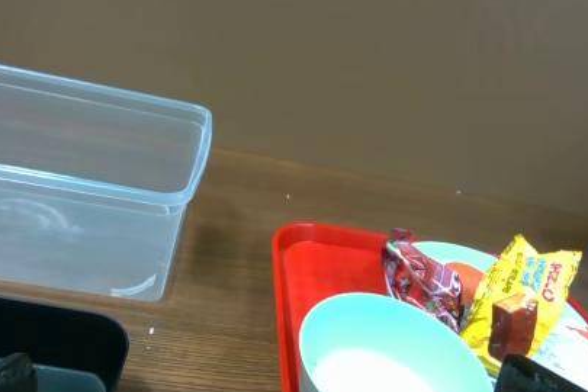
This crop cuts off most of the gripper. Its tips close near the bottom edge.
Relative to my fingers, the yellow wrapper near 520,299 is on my right.
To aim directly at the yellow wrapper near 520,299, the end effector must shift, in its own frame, down.
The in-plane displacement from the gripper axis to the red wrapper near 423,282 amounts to 12.4 centimeters to the right and 14.8 centimeters down.
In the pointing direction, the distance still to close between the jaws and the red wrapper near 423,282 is 24.9 centimeters.
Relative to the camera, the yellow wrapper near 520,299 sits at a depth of 32.7 centimeters.
